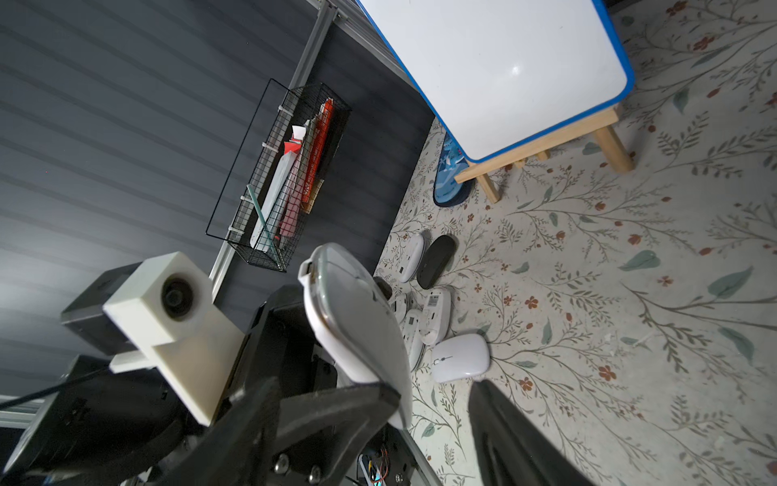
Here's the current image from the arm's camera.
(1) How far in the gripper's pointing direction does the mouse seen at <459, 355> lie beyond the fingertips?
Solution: 23.9 centimeters.
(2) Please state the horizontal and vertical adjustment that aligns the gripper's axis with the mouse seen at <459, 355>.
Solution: Right by 12.6 centimeters, down by 25.0 centimeters.
